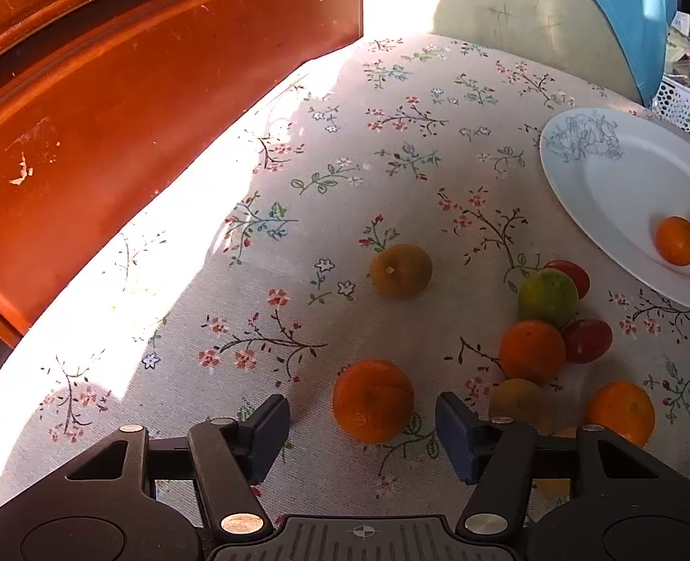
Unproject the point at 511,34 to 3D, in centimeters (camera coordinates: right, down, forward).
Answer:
(16.3, -25.0, 34.2)

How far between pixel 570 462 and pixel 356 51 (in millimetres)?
395

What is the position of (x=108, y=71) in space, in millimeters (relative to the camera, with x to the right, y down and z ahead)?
(-138, -123, 192)

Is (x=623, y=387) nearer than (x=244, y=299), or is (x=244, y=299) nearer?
(x=623, y=387)

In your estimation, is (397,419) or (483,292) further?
(483,292)

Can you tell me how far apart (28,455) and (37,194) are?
0.140m

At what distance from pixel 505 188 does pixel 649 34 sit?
9.71 inches

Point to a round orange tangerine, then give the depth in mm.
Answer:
[373, 400], 146 mm

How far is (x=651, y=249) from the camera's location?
0.207 meters

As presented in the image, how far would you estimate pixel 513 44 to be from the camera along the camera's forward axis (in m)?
0.349

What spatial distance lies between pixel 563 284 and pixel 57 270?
28.2cm

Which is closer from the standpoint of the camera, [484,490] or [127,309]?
[484,490]

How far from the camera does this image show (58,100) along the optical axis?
0.172 metres

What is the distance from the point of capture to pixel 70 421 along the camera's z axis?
0.165 m

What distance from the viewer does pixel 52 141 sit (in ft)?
0.591

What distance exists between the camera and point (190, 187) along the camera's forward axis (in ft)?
0.850

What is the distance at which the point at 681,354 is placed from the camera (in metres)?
0.170

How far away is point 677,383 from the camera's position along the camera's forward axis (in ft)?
0.525
